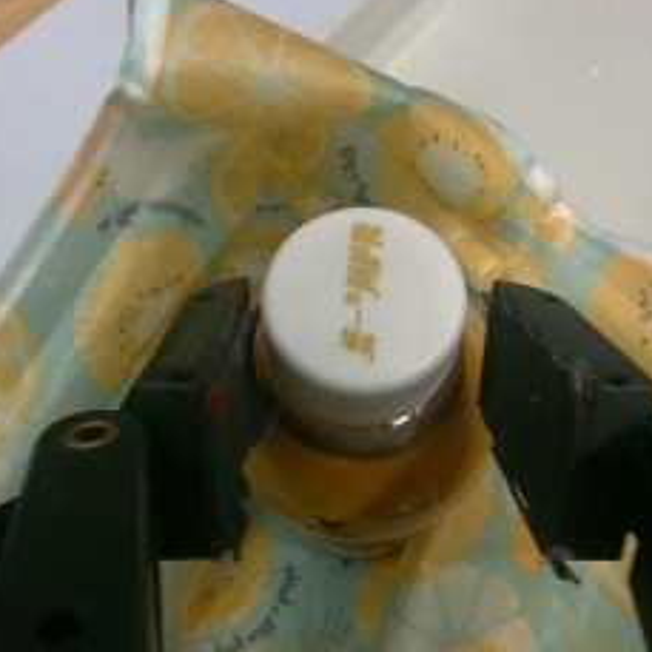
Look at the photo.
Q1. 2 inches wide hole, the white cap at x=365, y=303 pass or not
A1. Yes

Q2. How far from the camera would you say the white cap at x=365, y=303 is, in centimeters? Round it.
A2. Approx. 9 centimeters

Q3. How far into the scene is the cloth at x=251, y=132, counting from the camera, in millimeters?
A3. Approx. 155 millimeters

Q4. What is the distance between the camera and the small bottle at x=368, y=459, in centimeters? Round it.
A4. Approx. 11 centimeters

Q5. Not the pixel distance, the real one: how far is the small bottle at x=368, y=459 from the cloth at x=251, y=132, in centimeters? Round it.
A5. Approx. 9 centimeters

